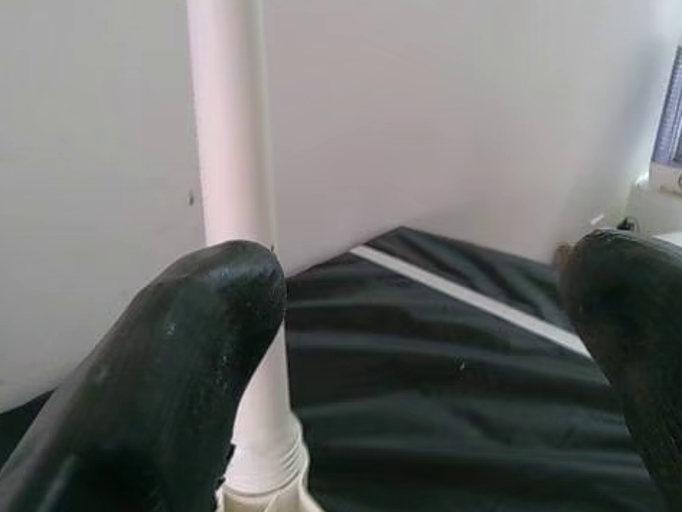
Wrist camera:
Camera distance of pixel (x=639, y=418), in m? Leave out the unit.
0.08

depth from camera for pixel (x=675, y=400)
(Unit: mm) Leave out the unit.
70

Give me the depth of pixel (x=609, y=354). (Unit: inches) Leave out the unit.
3

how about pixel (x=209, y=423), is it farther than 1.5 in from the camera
yes

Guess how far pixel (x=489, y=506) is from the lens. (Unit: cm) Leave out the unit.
41

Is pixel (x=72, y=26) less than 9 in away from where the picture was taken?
no

